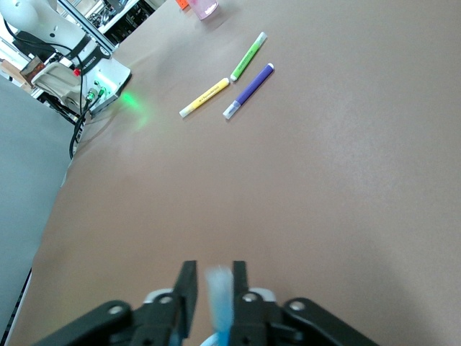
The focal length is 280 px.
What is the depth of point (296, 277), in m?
0.29
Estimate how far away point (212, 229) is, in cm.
39.7
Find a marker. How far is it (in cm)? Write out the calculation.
Pixel: (268, 70)
Opposite edges: (225, 117), (272, 65)
Apparent size = √((272 − 225)² + (117 − 65)²) = 70 px
Physical size ≈ 13.3 cm
Depth = focal length × physical size ÷ apparent size = 280 × 13.3 ÷ 70 = 53.2 cm
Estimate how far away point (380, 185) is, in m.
0.29
